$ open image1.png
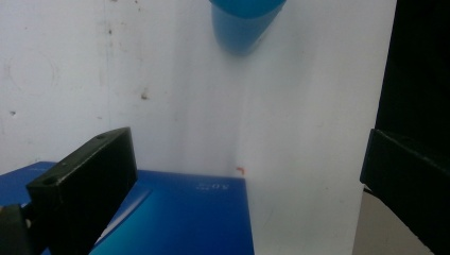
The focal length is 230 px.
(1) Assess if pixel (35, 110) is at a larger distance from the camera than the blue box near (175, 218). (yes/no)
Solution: Yes
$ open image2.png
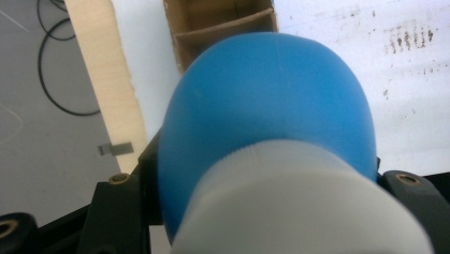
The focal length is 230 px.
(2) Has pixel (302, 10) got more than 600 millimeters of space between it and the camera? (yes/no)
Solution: No
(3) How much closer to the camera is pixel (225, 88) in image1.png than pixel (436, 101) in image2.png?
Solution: 131 millimeters
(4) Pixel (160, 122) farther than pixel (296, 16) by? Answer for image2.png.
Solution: 58 millimeters
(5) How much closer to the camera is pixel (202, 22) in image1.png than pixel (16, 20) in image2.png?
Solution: 777 millimeters
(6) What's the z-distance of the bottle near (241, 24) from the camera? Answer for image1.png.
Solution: 117 millimeters
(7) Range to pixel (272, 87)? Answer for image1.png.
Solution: 248 millimeters
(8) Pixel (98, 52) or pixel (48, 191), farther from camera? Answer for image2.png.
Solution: Pixel (48, 191)
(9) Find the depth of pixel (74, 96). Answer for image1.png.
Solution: 255 millimeters
